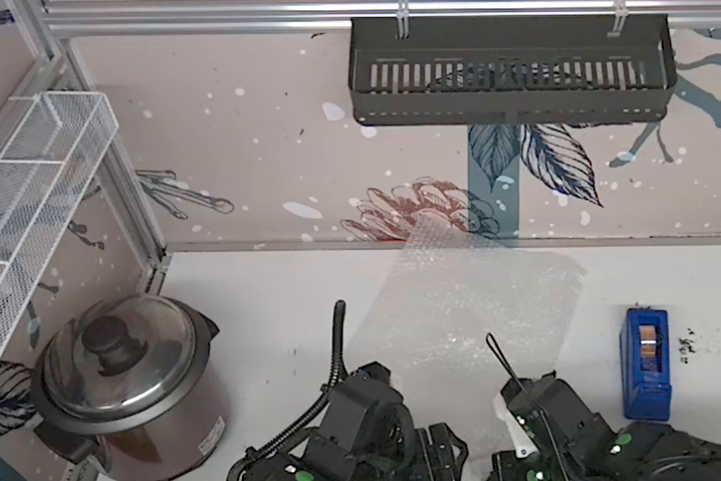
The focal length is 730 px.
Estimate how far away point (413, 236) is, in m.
1.232
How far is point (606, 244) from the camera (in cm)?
126.4
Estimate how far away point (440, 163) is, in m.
1.159
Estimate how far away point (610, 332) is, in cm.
111.7
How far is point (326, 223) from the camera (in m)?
1.263
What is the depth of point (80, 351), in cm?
84.7
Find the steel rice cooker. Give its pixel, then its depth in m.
(130, 386), 0.866 m
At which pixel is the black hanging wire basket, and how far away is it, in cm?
(439, 75), 108.3 cm
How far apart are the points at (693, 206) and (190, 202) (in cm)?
84.4
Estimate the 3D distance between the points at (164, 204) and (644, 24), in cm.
80.7
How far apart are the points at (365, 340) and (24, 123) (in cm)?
52.4
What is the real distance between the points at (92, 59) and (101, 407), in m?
0.495
